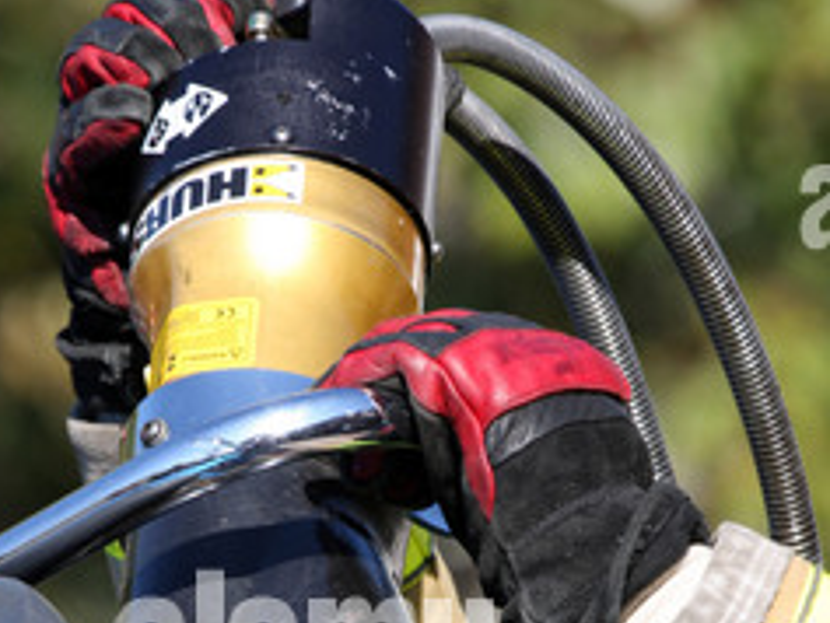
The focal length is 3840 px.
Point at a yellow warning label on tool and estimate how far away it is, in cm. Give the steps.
Pixel: (208, 337)
Opposite edges: (152, 358), (257, 320)
Size in pixels = √((257 - 152)² + (358 - 320)²) = 112 px
Actual size ≈ 5.1 cm
Distance from the camera = focal length · actual size / size in pixels = 3840 · 5.1 / 112 = 174.9 cm
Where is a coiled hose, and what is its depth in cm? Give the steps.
Pixel: (677, 239)
Opposite edges: (495, 22), (817, 561)
Size in pixels = √((817 - 495)² + (561 - 22)²) = 628 px
Actual size ≈ 33.5 cm
Distance from the camera = focal length · actual size / size in pixels = 3840 · 33.5 / 628 = 204.8 cm
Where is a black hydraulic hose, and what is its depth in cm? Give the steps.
Pixel: (558, 246)
Opposite edges: (450, 68), (670, 474)
Size in pixels = √((670 - 450)² + (474 - 68)²) = 462 px
Actual size ≈ 25.4 cm
Distance from the camera = focal length · actual size / size in pixels = 3840 · 25.4 / 462 = 211.1 cm
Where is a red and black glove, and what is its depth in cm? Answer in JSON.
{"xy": [106, 155], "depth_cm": 189.6}
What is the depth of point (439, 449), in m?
1.612
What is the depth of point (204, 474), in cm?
161.8
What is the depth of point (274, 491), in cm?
165.6
